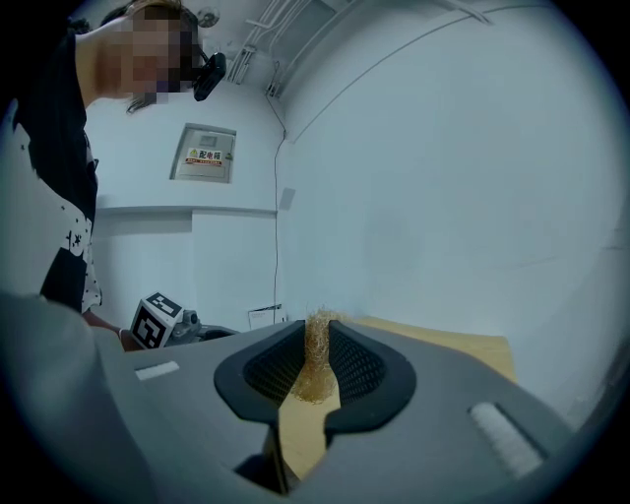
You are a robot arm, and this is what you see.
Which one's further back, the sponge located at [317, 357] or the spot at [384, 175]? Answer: spot at [384, 175]
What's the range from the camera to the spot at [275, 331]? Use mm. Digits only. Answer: 91
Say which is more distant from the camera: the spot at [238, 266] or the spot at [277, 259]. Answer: spot at [277, 259]
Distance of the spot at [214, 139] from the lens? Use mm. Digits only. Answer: 943
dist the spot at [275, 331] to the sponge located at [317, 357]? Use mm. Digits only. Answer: 44
